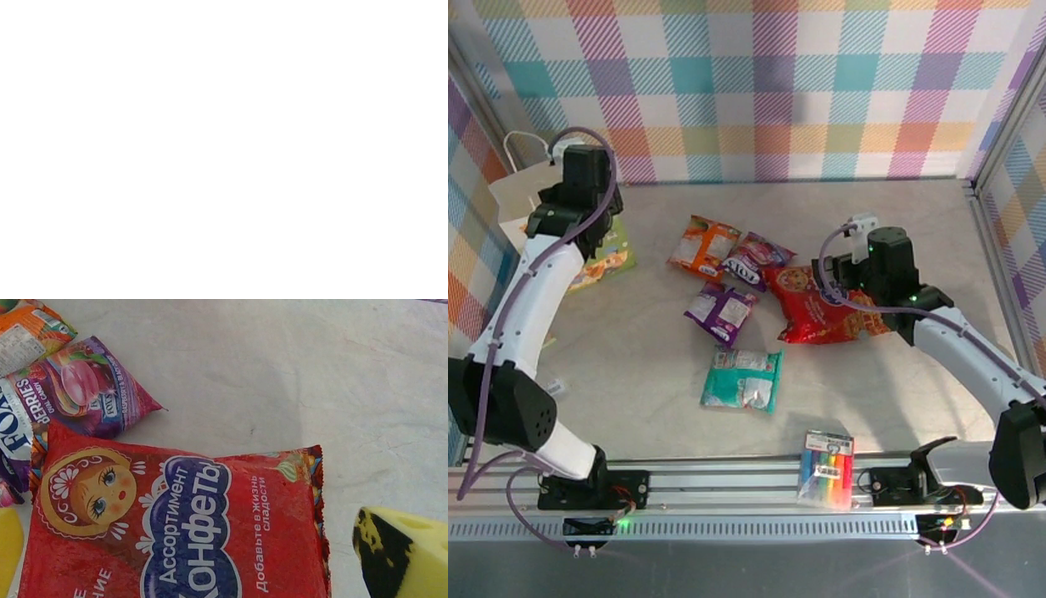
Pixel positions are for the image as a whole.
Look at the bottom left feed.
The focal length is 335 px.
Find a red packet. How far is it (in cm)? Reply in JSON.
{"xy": [178, 527], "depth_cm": 22.0}
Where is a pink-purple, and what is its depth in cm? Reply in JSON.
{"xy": [77, 386], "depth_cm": 32.1}
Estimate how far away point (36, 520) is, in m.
0.218
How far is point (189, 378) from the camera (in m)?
0.360
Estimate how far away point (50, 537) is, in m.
0.212
